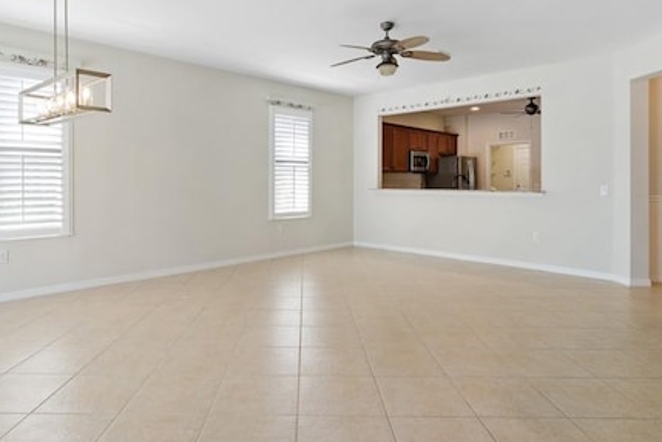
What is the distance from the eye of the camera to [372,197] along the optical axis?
26.1 feet

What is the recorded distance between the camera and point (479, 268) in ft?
20.8

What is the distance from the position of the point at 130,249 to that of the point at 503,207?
16.8 feet

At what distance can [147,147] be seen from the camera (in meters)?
5.17

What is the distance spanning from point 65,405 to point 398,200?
237 inches

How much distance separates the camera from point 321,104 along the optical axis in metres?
7.42

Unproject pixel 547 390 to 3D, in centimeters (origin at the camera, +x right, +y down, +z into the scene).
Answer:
(123, 96, 271)

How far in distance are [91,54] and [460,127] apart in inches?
310

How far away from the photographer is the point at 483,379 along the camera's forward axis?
9.30 ft

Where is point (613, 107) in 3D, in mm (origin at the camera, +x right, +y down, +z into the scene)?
(3396, -1391, 5467)

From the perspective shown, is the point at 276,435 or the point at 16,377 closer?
the point at 276,435

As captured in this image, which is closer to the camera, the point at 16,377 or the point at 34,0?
the point at 16,377

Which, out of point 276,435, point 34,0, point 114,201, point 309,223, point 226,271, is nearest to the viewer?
point 276,435

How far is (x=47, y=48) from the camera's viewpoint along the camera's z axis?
434cm

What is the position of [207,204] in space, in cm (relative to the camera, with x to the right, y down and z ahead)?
(-170, -23, 589)

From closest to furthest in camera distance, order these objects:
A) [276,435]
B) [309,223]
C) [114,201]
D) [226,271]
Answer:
[276,435] < [114,201] < [226,271] < [309,223]

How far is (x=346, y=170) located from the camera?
7994 millimetres

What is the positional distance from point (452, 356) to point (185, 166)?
399 cm

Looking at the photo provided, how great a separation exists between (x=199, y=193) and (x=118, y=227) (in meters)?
1.15

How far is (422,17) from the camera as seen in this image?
4.04 m

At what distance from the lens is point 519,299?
4735 mm

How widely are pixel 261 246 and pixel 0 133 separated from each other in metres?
3.61

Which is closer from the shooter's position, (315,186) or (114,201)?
(114,201)
